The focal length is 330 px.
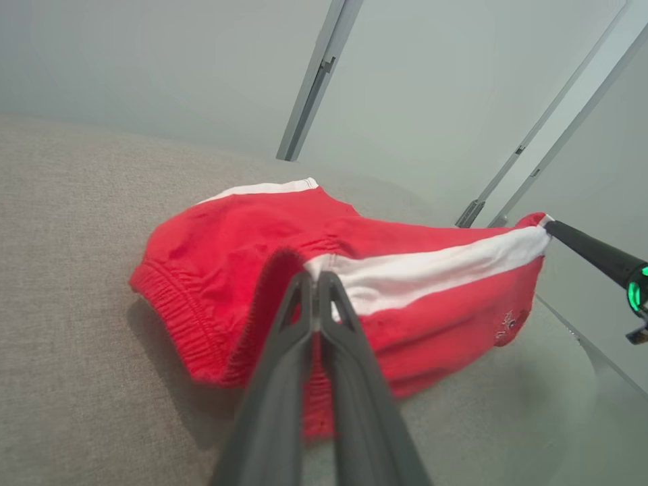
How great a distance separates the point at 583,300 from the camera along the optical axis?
3.647 feet

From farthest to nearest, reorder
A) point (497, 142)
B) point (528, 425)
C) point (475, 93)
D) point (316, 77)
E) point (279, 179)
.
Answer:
point (497, 142) → point (475, 93) → point (316, 77) → point (279, 179) → point (528, 425)

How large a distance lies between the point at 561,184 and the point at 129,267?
1.394 meters

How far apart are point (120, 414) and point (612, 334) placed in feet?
4.542

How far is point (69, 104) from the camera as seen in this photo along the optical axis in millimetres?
568

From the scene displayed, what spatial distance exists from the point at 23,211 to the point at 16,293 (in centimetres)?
7.3

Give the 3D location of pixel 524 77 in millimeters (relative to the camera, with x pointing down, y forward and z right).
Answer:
(-535, 1076, 646)

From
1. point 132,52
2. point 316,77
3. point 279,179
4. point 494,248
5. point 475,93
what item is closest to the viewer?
point 494,248

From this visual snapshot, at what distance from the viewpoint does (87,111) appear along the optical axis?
0.587m

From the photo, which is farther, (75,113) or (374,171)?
(374,171)

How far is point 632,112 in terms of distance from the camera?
1.029 m

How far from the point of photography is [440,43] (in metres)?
0.860

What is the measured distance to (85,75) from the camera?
553 mm

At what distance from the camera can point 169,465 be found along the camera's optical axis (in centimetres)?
14.7

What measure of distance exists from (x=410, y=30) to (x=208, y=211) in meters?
0.794

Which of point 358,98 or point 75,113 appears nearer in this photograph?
point 75,113

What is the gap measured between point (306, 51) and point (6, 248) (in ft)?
2.262

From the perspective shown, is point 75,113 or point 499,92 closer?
point 75,113

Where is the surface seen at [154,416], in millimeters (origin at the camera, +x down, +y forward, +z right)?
(86, 158, -84)

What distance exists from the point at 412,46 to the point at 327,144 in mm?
311

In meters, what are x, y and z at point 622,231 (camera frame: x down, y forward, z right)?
(-0.038, 1.034, 0.951)

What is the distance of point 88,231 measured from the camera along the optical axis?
0.222 m

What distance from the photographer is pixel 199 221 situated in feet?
0.753
